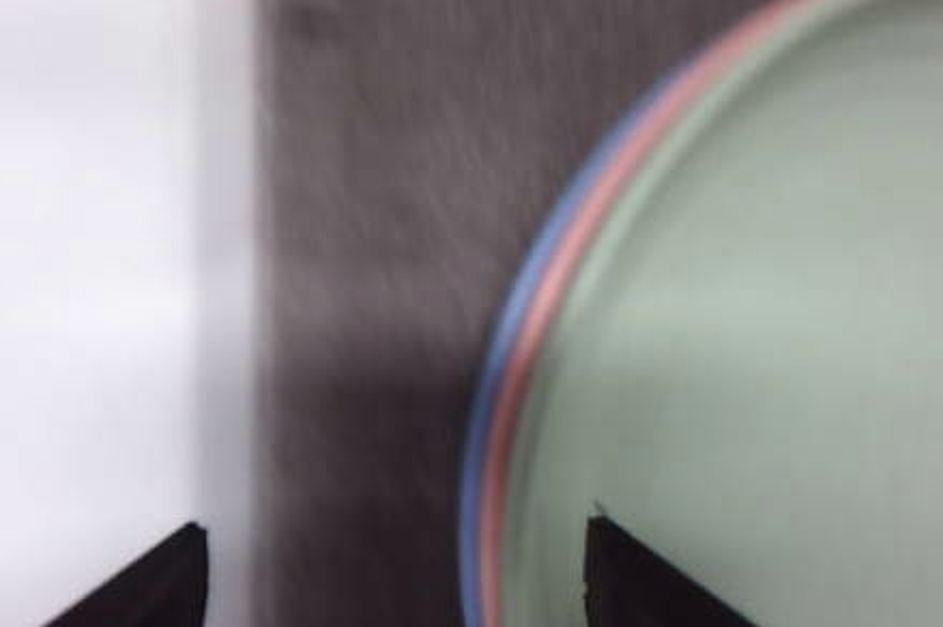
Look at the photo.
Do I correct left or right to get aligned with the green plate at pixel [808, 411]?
right
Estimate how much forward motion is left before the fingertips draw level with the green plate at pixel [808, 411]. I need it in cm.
8.3 centimetres
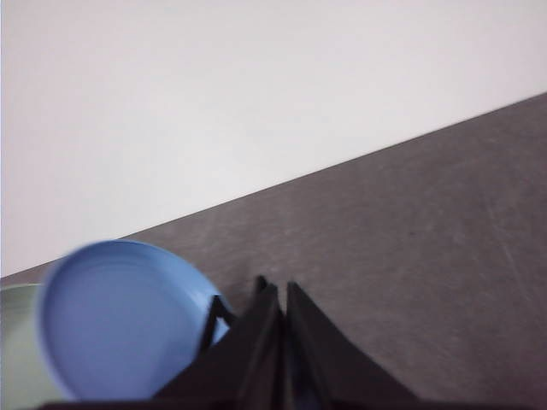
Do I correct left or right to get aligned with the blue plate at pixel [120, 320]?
left
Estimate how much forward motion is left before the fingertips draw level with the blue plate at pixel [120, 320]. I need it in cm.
19.0 centimetres
